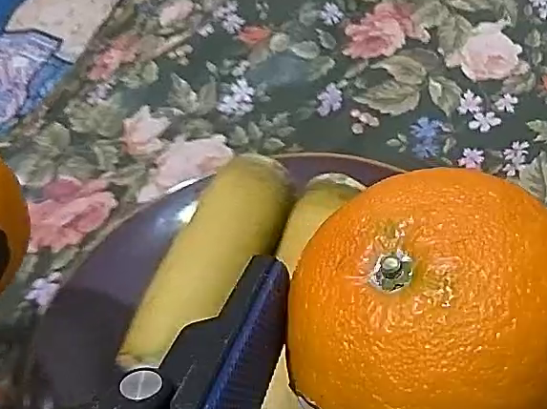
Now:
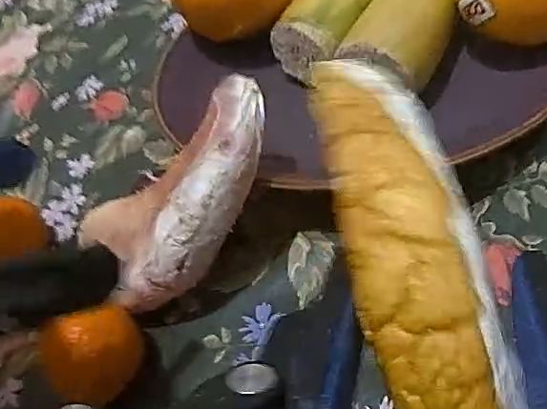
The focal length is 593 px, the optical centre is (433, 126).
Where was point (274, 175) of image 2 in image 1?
out of view
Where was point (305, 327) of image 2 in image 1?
on the gripper
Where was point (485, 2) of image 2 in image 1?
hidden
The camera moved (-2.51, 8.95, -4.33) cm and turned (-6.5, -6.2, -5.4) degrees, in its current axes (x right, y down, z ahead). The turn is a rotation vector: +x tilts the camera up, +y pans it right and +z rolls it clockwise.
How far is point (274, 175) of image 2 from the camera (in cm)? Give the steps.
Match in image 1: out of view, so can't triangulate
Depth by eye ≈ 18.6 cm
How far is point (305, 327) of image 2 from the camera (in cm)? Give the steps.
Match in image 1: it moves with the camera, so can't triangulate
Depth by eye ≈ 9.1 cm
